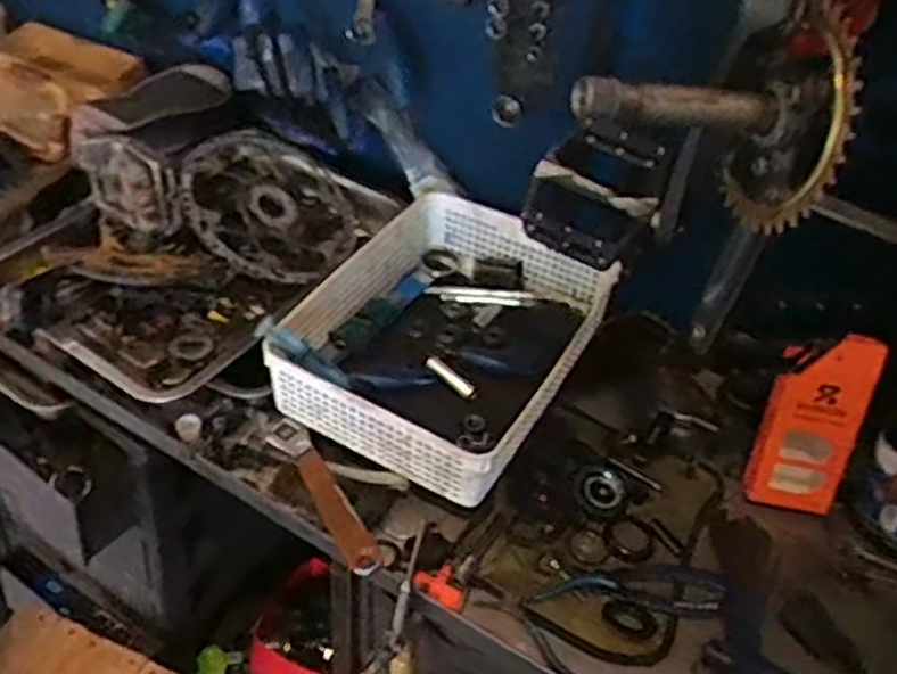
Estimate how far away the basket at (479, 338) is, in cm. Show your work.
Edge pixels: (497, 210), (365, 458)
Actual span across the line of sight ≈ 29.1 cm
Span in pixels = √((497 − 365)² + (458 − 210)²) = 281 px
Focal length ≈ 870 px
Distance from the camera = focal length × actual span / span in pixels = 870 × 29.1 / 281 = 90.1 cm
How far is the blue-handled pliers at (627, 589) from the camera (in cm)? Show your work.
Edge pixels: (538, 593), (720, 608)
Actual span across the line of sight ≈ 16.4 cm
Span in pixels = √((720 − 538)² + (608 − 593)²) = 183 px
Distance from the camera = focal length × actual span / span in pixels = 870 × 16.4 / 183 = 78.0 cm
